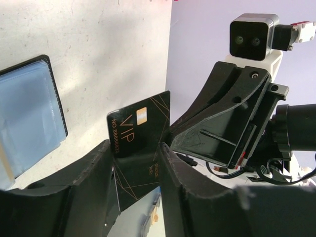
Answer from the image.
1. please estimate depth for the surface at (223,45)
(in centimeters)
65.3 cm
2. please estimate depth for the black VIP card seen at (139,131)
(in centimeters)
14.9 cm
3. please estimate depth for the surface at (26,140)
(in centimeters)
19.9 cm
